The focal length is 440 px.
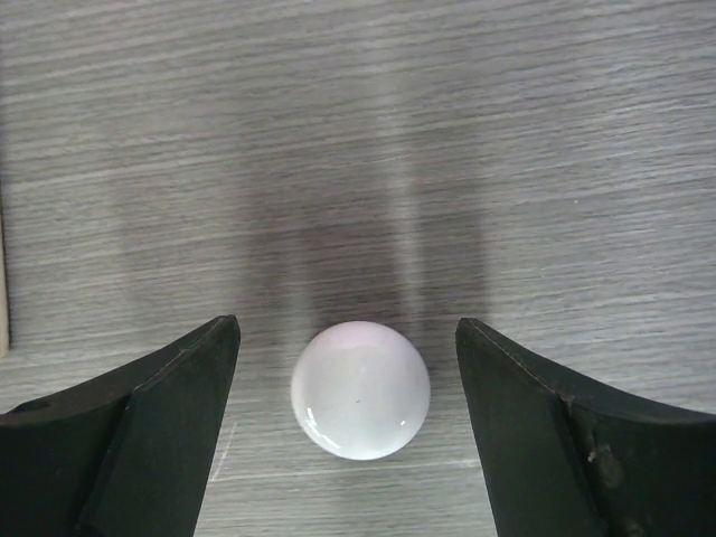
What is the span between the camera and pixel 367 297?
164mm

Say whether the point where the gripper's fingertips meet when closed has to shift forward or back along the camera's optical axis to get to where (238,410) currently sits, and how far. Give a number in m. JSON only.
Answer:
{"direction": "forward", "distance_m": 0.024}

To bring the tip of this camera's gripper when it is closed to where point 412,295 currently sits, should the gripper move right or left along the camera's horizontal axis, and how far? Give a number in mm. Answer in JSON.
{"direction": "right", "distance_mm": 24}

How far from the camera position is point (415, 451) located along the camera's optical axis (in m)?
0.170

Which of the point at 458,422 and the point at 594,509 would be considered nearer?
the point at 594,509

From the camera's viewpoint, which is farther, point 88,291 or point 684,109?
point 88,291

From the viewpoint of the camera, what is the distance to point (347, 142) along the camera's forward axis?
15.9 cm

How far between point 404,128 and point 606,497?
12.7 centimetres

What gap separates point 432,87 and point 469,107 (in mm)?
15

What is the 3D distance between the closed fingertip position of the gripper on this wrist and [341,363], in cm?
1.4

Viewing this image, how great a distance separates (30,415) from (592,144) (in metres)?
0.172

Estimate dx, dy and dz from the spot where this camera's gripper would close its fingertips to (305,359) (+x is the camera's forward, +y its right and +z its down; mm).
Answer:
(7, -14, 13)

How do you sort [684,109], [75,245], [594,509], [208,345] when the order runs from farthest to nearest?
[75,245] → [684,109] → [208,345] → [594,509]

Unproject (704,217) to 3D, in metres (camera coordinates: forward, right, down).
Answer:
(0.152, 0.123, -0.020)

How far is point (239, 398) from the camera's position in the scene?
0.568ft

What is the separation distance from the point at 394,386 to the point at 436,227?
58 mm

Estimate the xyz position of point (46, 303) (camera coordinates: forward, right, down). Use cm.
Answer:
(17.5, -12.3, 1.2)

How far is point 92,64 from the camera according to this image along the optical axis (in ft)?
0.532

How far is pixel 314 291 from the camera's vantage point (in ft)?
0.544

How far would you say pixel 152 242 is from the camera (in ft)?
0.552

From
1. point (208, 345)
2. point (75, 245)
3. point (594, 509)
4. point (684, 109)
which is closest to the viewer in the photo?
point (594, 509)

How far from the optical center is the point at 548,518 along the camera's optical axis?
81mm

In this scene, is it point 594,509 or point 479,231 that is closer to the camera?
point 594,509

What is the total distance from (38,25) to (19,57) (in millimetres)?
14

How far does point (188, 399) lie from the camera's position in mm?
108

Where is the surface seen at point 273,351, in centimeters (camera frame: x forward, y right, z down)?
(17.0, -3.0, 3.0)

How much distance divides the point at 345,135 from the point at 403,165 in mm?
23
